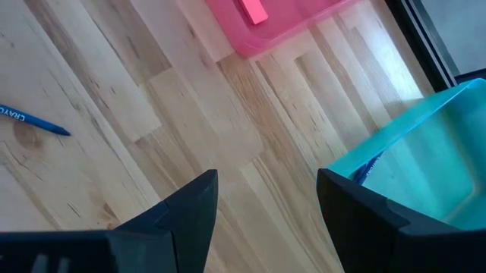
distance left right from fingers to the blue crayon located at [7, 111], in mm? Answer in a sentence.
In the left-right direction, the blue crayon located at [7, 111] is displaced from the claw by 233 mm to the left.
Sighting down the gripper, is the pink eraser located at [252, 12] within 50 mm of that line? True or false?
false
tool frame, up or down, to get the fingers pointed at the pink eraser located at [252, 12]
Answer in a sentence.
To aim directly at the pink eraser located at [252, 12], the end effector must shift, in its own frame, up.
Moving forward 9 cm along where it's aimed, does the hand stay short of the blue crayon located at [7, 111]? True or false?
true
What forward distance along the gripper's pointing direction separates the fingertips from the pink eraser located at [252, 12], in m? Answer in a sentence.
Moving straight along its axis, the tool tip reaches the level of the pink eraser located at [252, 12] after 0.235 m.
